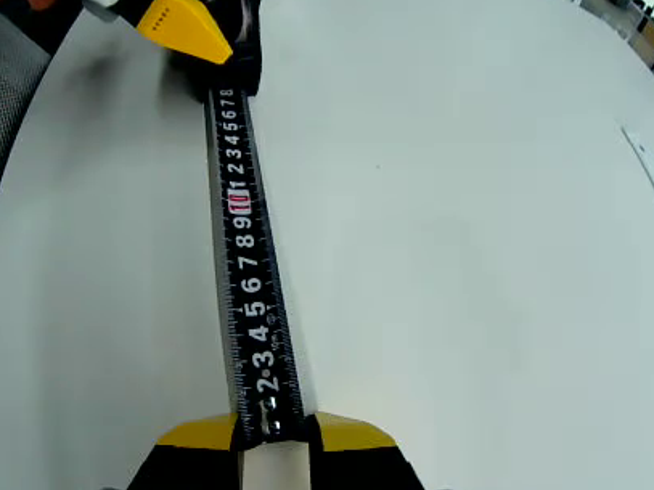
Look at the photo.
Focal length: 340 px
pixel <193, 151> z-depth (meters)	0.170
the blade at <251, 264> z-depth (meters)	0.128
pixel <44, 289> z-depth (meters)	0.127
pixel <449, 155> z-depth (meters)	0.191
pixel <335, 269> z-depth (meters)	0.152
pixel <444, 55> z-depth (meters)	0.241
